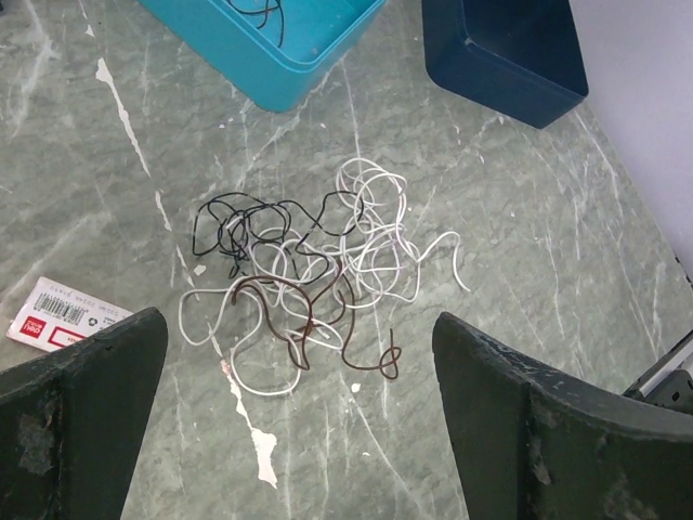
Camera-to-spot at pixel (x=357, y=171) range?
Answer: It's 41.8 centimetres away.
I'd like the distance from the camera to the spot at pixel (x=110, y=164).
Answer: Looks like 31.3 centimetres.
Has the spot at pixel (x=358, y=128) got more than 30 centimetres of space between it and the camera? Answer yes or no.
Answer: yes
Can you tell how far the spot at pixel (x=277, y=211) is from the camera?
Answer: Its depth is about 36.4 centimetres.
camera to the spot at pixel (x=483, y=384) distance pls
Answer: Estimated at 10.5 centimetres.
